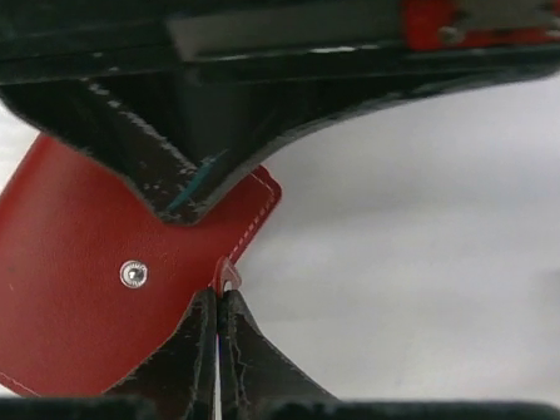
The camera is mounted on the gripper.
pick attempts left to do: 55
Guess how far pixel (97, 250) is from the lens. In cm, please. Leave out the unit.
16
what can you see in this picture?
a flat dark red item with a metal snap, a pale surface under it, and dark gripper parts.
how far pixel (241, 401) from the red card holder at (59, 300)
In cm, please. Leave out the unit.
11
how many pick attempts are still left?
there are 55 pick attempts left.
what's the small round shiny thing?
a metal snap or stud
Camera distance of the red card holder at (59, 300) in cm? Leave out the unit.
16
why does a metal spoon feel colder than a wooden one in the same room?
metal conducts heat away from your hand faster than wood does.
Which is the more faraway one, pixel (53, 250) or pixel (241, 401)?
pixel (53, 250)
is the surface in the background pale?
yes, it's pale
